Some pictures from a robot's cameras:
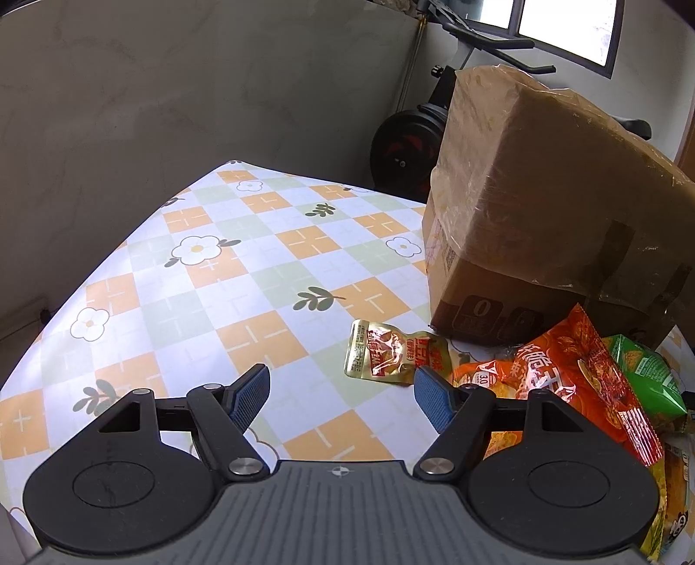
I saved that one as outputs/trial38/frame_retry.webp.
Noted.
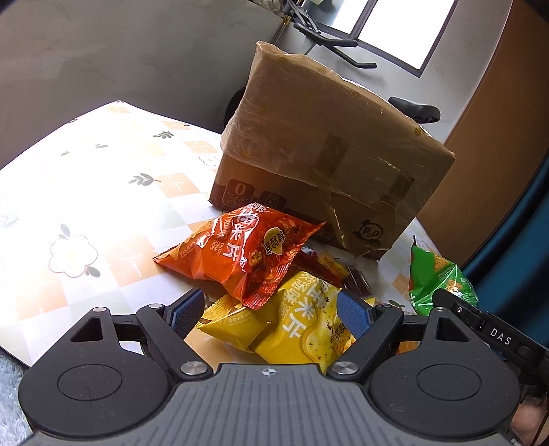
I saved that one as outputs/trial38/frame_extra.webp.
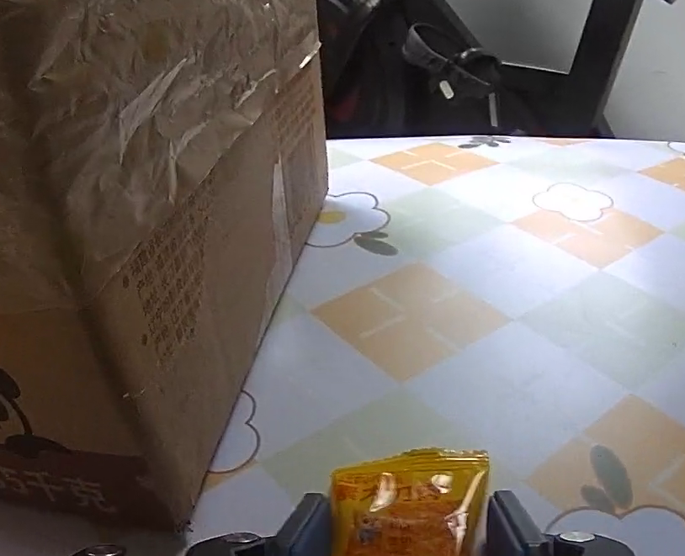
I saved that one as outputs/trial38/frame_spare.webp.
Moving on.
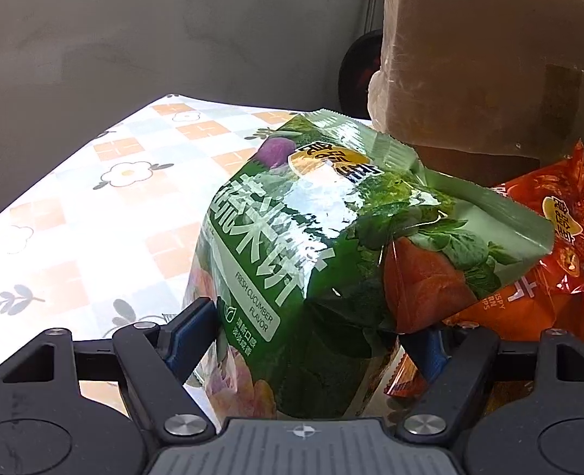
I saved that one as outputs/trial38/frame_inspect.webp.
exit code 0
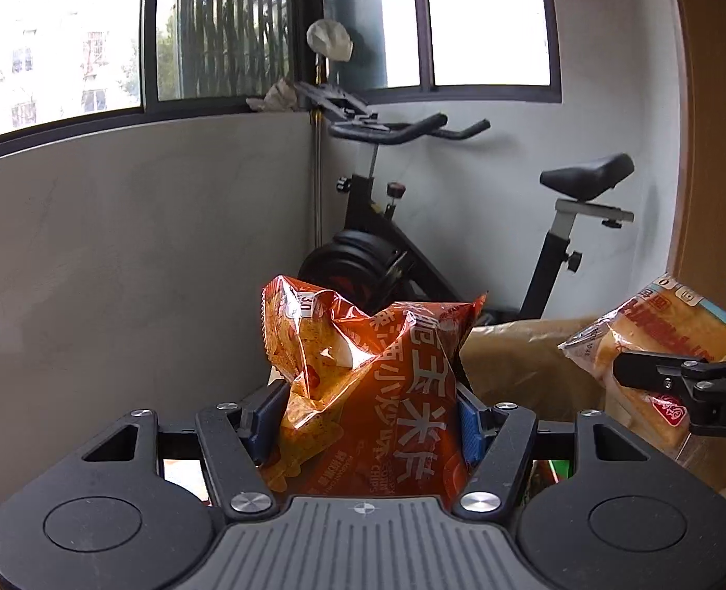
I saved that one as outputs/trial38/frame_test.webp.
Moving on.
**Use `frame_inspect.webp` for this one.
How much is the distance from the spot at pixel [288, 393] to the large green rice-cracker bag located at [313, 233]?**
4.4 centimetres

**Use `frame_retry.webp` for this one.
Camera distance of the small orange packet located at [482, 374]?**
21.0 centimetres

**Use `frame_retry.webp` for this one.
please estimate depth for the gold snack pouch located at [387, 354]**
25.3 centimetres

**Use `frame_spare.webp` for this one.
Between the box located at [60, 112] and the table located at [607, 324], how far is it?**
20.6 centimetres

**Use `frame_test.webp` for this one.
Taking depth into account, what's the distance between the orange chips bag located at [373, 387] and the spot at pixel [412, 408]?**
1.4 centimetres

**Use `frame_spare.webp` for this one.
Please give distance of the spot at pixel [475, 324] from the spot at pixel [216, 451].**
10.8 centimetres

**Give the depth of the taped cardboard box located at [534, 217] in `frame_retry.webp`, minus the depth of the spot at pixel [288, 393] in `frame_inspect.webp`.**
8.1 centimetres

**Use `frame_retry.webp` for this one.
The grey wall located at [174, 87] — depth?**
71.7 centimetres

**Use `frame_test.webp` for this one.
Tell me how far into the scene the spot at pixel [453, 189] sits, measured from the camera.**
123.6 centimetres

